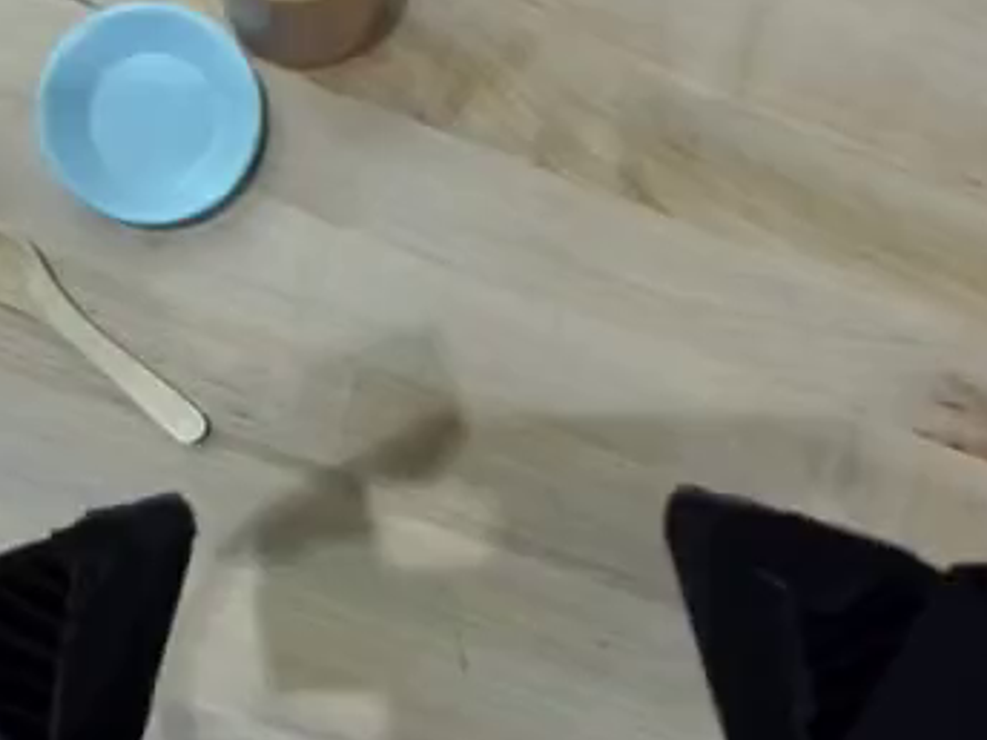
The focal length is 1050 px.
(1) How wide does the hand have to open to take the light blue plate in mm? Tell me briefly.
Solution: Looks like 79 mm.
